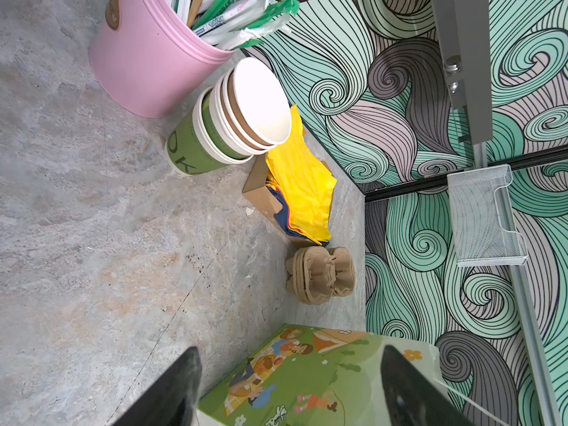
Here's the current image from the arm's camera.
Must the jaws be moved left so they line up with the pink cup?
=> yes
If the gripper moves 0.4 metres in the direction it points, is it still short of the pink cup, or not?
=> no
